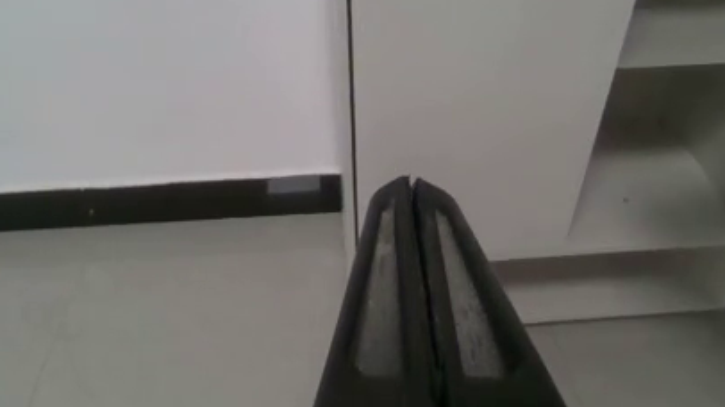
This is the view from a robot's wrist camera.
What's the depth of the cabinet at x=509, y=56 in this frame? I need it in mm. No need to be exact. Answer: 568 mm
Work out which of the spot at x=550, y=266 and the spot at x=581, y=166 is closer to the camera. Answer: the spot at x=581, y=166
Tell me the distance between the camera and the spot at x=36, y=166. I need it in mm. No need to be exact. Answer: 916 mm
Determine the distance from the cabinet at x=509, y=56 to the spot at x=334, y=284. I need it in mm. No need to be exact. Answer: 448 mm
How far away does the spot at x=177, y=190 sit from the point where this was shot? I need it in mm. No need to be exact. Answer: 955 mm
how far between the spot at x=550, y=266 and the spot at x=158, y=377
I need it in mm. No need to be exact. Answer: 594 mm
